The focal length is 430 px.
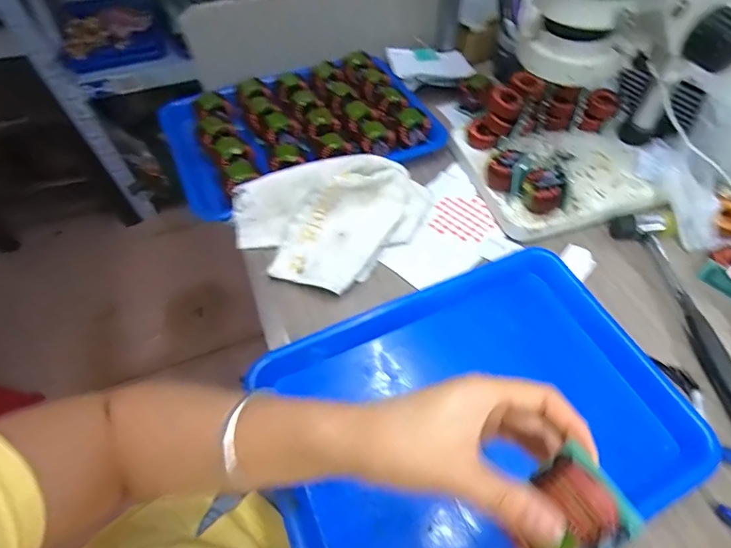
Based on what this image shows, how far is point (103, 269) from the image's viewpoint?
1473mm

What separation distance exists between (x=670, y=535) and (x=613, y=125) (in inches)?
18.88

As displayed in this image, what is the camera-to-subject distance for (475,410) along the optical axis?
0.215 meters

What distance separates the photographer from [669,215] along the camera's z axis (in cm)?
47.8

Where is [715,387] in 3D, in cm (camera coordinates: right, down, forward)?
(32.0, 10.4, 36.5)

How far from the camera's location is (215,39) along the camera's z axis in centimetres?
65.4

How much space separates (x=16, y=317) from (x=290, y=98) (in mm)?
1388

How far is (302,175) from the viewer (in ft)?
1.639

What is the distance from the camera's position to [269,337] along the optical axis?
1.531 ft

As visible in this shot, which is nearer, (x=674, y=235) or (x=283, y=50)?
(x=674, y=235)

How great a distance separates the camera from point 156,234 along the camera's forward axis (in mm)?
1536

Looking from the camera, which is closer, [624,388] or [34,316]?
[624,388]

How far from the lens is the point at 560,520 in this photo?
6.72 inches

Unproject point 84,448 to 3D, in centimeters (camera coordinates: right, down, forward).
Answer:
(-18.4, 11.6, 30.5)

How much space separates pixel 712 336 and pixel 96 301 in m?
1.606

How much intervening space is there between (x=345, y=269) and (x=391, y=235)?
0.067 m

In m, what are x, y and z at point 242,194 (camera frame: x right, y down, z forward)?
(-0.134, -0.088, 0.492)

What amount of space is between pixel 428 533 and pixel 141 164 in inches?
54.88

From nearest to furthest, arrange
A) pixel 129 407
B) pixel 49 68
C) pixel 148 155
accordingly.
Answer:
pixel 129 407
pixel 49 68
pixel 148 155

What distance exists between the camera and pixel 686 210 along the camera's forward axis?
0.462 metres

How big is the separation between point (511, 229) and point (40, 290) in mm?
1557

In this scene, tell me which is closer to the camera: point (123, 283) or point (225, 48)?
point (225, 48)

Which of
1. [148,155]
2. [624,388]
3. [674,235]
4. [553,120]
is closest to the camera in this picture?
[624,388]
